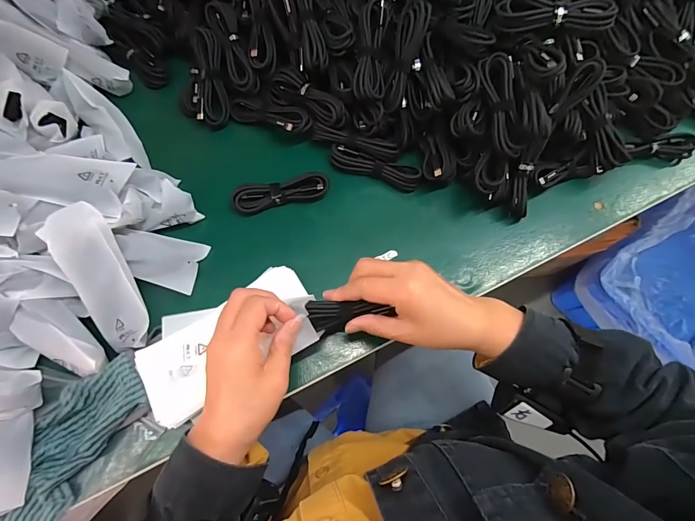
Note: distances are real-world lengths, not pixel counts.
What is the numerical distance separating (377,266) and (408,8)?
0.913 ft

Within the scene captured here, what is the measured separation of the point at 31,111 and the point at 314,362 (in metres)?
0.412

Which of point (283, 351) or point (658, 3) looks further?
point (658, 3)

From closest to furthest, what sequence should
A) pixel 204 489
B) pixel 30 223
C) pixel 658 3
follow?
1. pixel 204 489
2. pixel 30 223
3. pixel 658 3

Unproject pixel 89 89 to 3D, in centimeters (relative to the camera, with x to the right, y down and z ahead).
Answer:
(-30.5, -20.2, 42.8)

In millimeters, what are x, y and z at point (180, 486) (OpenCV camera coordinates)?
(-120, 162, 261)

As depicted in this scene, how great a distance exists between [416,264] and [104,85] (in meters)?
0.454

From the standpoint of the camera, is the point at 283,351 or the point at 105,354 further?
the point at 105,354

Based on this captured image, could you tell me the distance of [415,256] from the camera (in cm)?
42.3

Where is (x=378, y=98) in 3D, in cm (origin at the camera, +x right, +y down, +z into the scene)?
(3.5, -18.2, 40.9)

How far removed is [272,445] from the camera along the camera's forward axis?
465 millimetres

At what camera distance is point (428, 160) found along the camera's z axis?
0.423m

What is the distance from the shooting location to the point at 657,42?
0.424 m

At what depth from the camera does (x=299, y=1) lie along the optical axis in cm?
41.7

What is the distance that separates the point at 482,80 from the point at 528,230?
17.7cm

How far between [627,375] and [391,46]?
39.8cm

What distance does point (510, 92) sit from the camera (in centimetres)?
37.5

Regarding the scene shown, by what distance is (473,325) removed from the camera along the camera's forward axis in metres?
0.307

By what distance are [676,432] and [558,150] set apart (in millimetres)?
318

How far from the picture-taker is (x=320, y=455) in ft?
1.223

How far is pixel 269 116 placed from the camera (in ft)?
1.450

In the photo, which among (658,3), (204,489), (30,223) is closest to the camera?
(204,489)

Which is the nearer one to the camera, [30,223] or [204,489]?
[204,489]
